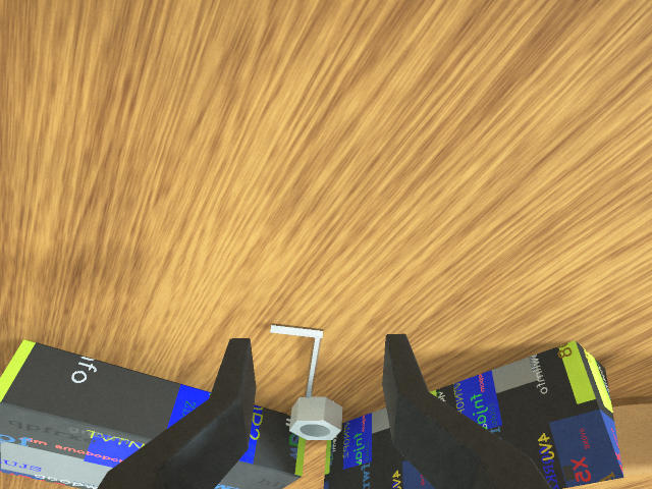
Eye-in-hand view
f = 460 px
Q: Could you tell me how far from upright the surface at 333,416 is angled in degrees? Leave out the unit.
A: 0
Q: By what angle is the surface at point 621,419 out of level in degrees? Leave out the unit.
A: 0
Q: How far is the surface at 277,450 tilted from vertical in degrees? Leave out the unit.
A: 0
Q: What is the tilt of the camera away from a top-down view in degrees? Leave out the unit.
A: 46
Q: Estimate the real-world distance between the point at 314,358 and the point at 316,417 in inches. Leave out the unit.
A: 1.8
